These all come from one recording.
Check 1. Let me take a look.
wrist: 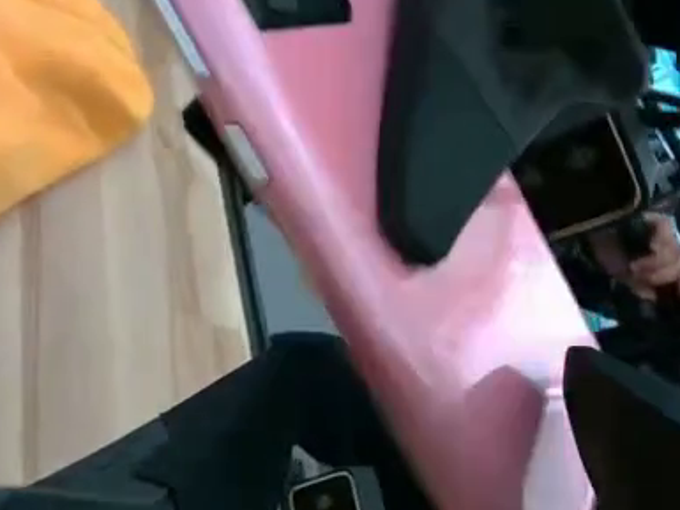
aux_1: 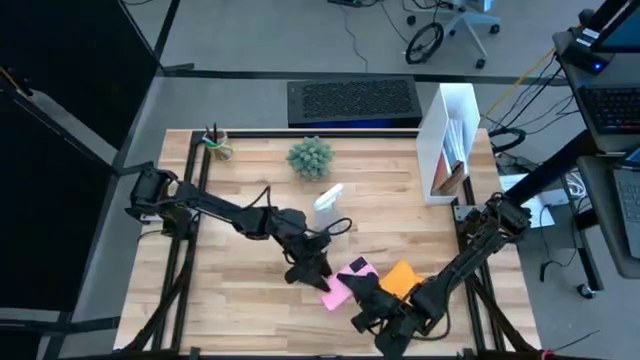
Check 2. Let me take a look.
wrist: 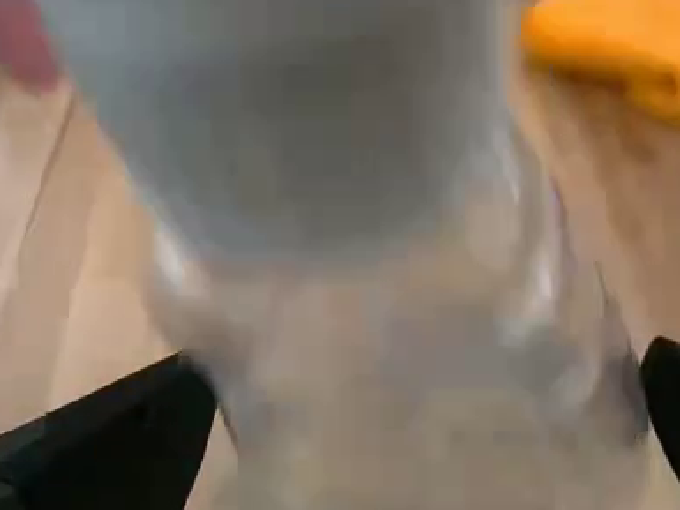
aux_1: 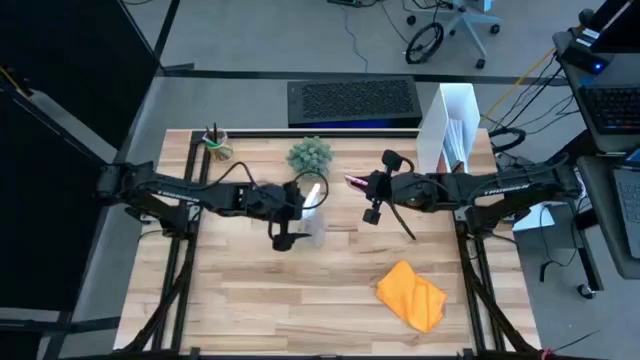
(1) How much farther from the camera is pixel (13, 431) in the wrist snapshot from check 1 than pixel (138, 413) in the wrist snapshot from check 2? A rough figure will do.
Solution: 0.16 m.
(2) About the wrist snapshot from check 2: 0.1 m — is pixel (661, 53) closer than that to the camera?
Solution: No.
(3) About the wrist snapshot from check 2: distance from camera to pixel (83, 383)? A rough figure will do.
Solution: About 0.29 m.
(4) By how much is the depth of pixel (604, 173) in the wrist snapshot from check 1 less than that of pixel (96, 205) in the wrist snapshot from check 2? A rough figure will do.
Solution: 0.17 m.
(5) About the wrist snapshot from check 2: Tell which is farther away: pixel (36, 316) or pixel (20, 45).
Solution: Pixel (20, 45).
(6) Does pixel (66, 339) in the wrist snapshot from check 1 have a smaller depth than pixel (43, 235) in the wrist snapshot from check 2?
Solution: Yes.
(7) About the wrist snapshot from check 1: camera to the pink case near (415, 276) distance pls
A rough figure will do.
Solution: About 0.10 m.
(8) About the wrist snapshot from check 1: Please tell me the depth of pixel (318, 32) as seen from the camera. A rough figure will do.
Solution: About 0.10 m.
